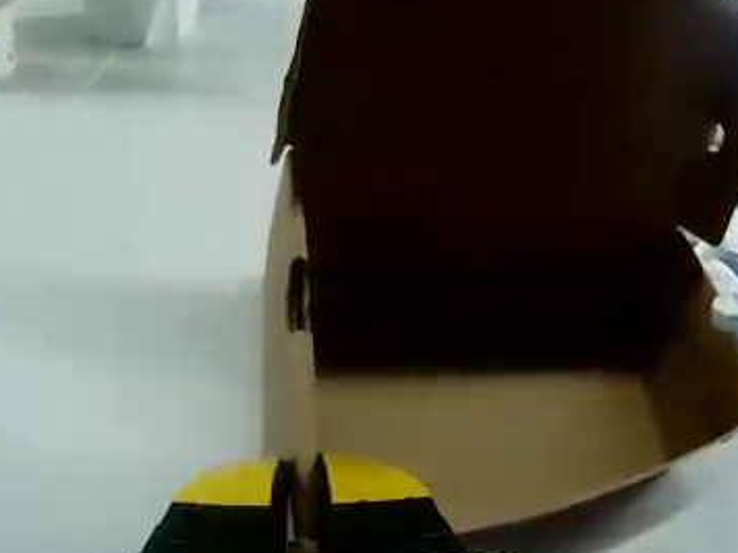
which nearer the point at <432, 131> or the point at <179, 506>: point at <179, 506>
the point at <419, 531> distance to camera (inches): 3
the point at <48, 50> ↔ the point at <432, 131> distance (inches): 18
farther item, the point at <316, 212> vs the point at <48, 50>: point at <48, 50>
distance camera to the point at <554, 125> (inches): 7
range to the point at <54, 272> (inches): 8
